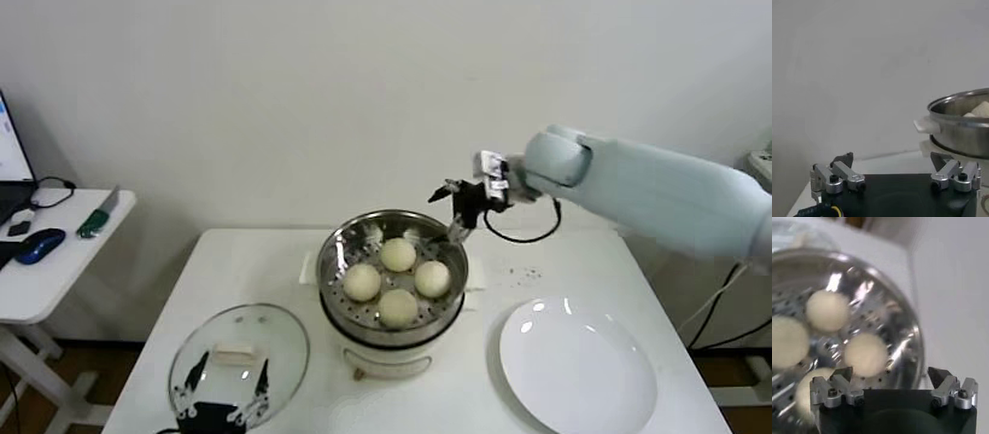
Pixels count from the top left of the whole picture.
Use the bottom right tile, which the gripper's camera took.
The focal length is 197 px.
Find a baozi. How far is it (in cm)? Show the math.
Pixel: (827, 311)
Opposite edges: (806, 306), (848, 316)
Size in the image = sqrt((848 - 806)^2 + (316 - 306)^2) = 43 px
Actual size: about 7.2 cm
Distance = focal length * actual size / size in the image = 197 * 7.2 / 43 = 33.0 cm
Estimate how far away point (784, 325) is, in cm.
29.0
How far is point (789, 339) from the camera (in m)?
0.285
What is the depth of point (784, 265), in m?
0.323
